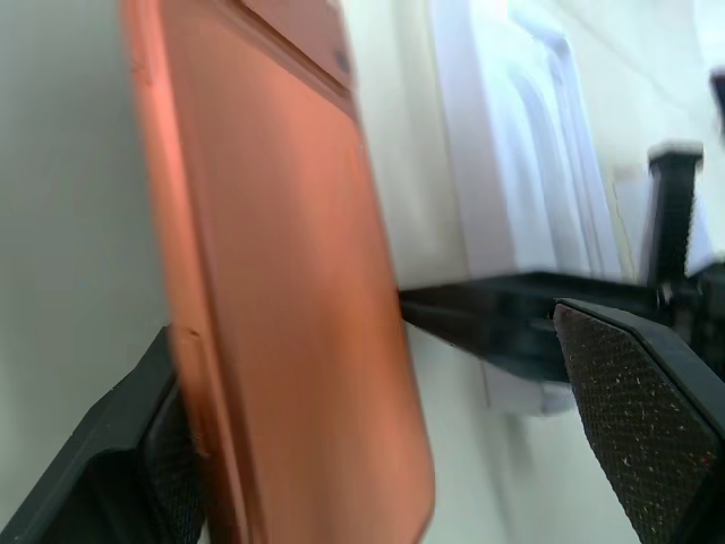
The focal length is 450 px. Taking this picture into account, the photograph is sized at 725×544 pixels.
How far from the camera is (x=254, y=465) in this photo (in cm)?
6.3

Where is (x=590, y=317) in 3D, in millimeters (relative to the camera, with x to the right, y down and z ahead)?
(43, 8, 84)

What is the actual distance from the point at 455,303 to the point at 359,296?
33 mm

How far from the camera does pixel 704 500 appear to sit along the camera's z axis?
0.189ft

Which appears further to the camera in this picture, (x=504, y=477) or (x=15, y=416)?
(x=504, y=477)

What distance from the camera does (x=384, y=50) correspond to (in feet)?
0.558

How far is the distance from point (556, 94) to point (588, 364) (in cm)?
20.8

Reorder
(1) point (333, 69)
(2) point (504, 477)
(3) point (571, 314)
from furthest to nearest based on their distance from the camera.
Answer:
(2) point (504, 477), (1) point (333, 69), (3) point (571, 314)

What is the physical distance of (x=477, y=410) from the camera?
17.0cm

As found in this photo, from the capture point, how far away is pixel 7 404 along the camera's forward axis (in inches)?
3.02

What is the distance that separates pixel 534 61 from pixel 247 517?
251mm

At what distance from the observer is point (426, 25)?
191 mm

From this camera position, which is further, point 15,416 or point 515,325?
point 515,325

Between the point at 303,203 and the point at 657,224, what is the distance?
0.395ft

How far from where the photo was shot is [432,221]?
0.173 m

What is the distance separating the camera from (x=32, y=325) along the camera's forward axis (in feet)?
0.261

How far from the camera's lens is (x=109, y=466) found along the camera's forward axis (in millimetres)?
56

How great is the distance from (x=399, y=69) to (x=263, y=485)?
0.159m

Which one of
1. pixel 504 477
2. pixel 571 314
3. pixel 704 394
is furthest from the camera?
pixel 504 477

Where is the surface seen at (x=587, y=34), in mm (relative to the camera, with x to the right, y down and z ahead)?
(160, -170, 313)

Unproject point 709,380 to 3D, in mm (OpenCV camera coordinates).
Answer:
(50, 16, 64)

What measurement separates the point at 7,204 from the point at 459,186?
0.150m

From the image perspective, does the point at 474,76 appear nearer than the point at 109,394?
No
